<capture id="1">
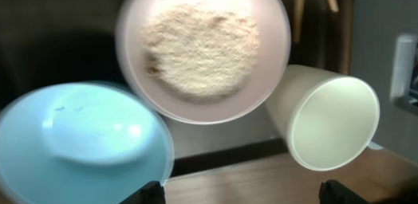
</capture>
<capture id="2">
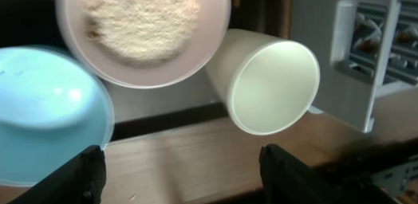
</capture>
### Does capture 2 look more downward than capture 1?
yes

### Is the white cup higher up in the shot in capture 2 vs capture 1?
yes

